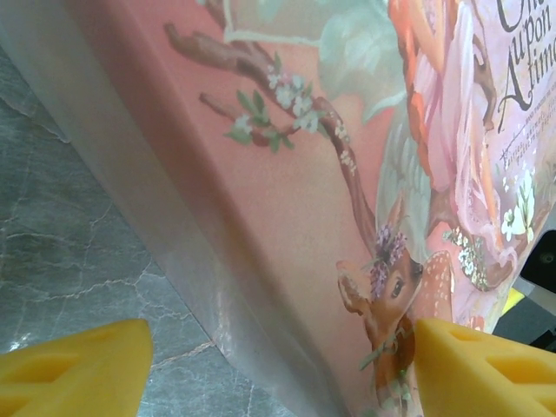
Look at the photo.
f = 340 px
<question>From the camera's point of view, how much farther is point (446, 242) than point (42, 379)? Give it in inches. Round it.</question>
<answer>1</answer>
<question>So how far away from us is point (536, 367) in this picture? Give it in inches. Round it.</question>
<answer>3</answer>
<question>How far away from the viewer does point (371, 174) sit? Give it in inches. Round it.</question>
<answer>3</answer>
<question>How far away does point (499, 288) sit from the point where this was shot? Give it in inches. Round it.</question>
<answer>5</answer>
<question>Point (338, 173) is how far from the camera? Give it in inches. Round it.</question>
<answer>3</answer>
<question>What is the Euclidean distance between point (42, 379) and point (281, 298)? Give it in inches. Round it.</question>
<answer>2</answer>
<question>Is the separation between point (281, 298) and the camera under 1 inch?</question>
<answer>no</answer>
